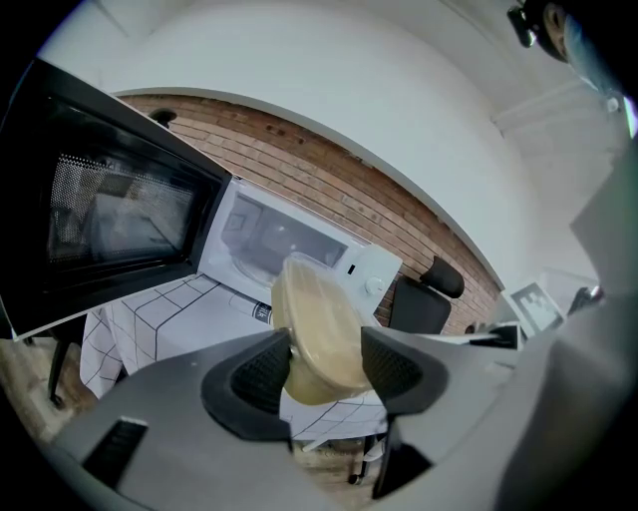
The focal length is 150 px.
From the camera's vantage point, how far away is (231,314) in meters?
0.267

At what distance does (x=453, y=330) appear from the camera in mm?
1039

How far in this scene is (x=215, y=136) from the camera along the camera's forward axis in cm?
61.5

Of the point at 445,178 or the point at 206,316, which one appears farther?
the point at 445,178

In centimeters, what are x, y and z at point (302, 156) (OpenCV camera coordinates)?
(-9.4, -50.9, 69.5)

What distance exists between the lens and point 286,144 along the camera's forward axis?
674 mm

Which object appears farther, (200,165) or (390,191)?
(390,191)

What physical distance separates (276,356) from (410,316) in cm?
91.0

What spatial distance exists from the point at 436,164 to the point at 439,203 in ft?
0.730

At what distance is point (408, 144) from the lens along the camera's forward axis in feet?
1.983

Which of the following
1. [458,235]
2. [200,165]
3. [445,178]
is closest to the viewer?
[200,165]

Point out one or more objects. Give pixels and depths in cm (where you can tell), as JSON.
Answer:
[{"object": "microwave", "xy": [373, 281], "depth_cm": 30.8}, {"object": "container", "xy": [314, 317]}]

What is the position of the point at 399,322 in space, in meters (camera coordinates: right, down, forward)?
(0.430, 0.374, 0.729)

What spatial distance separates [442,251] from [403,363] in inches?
45.31

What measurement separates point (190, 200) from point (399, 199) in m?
0.919

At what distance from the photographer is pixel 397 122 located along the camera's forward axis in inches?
22.77

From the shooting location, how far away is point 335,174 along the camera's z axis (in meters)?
0.728

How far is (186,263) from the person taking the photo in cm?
24.6
